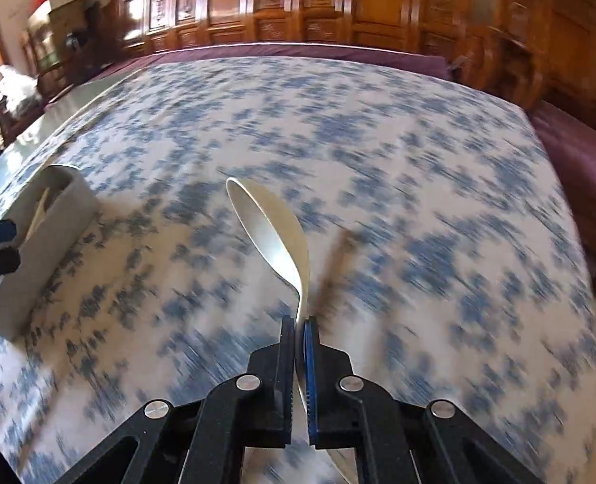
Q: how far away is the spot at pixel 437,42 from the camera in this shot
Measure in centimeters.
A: 84.3
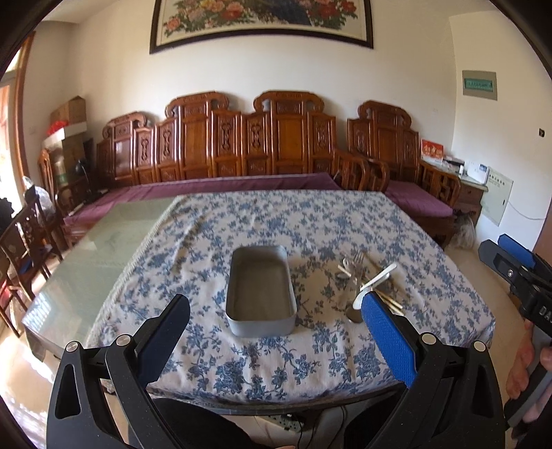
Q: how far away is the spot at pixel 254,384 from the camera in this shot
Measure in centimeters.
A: 27.1
